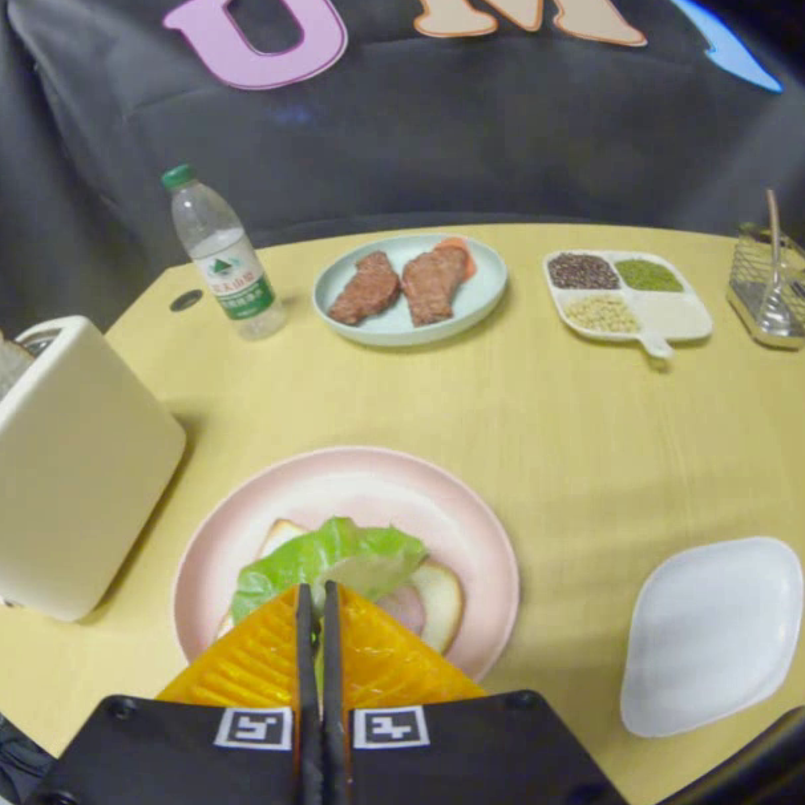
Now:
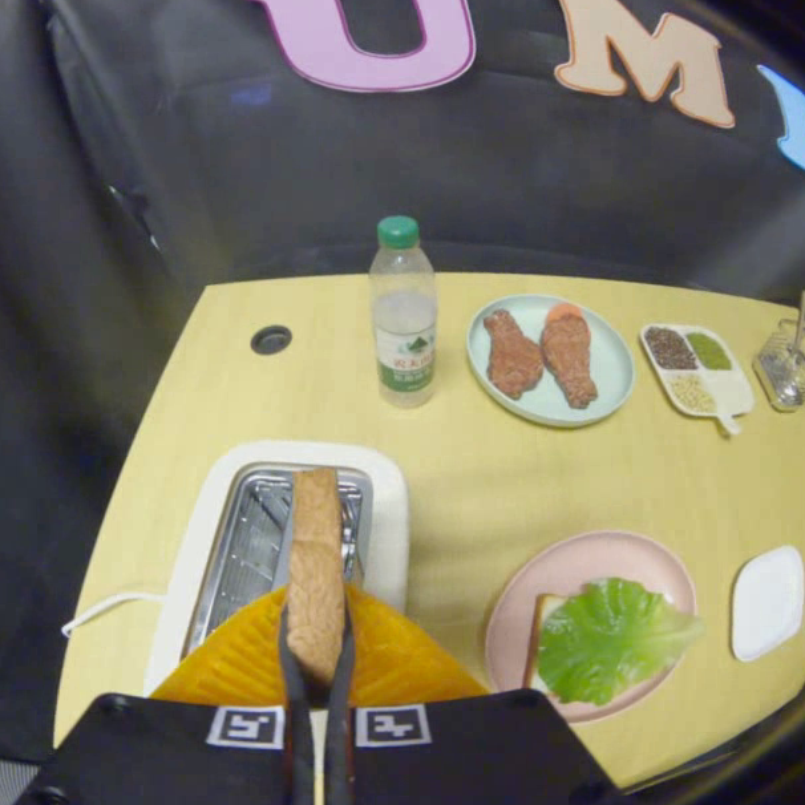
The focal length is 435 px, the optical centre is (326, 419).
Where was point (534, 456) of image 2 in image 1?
[362, 381]
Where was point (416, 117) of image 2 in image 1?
[327, 101]
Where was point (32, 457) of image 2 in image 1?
hidden
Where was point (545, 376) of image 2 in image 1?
[399, 302]
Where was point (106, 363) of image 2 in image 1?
hidden
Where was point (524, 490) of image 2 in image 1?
[325, 410]
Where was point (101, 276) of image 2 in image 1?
[86, 262]
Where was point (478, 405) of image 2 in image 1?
[321, 334]
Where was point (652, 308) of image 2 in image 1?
[581, 241]
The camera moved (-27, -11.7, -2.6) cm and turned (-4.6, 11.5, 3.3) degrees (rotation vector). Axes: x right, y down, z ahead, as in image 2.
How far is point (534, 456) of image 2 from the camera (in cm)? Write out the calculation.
Same point in image 1: (362, 381)
Lens distortion: too large to triangulate
Depth ≈ 41.3 cm
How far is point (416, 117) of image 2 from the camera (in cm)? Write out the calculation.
Same point in image 1: (327, 101)
Lens distortion: too large to triangulate
Depth ≈ 47.6 cm
